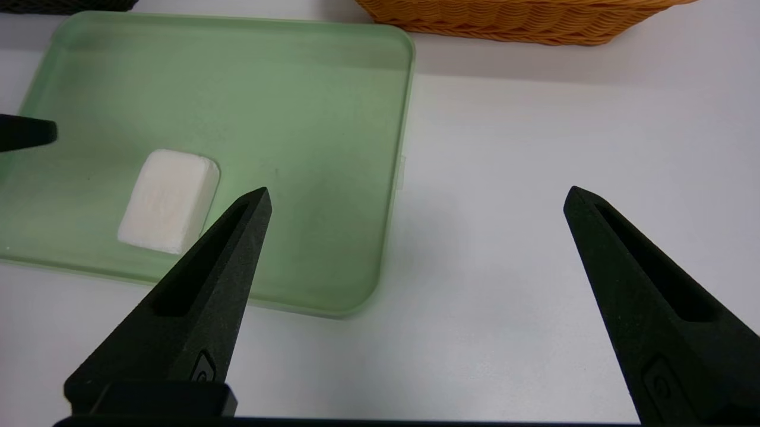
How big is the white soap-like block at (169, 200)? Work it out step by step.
True size: about 8.5 cm
Edges: (153, 250), (186, 153)
Size in the image = sqrt((186 - 153)^2 + (250 - 153)^2) = 102 px
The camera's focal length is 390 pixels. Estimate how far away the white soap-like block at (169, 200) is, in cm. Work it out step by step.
Distance = focal length * true size / size in the image = 390 * 8.5 / 102 = 32.5 cm
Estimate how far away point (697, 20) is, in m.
0.351
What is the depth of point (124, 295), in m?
0.326
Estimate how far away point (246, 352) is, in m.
0.302
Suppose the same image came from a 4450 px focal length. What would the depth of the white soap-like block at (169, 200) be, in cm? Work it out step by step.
Distance = focal length * true size / size in the image = 4450 * 8.5 / 102 = 370.8 cm
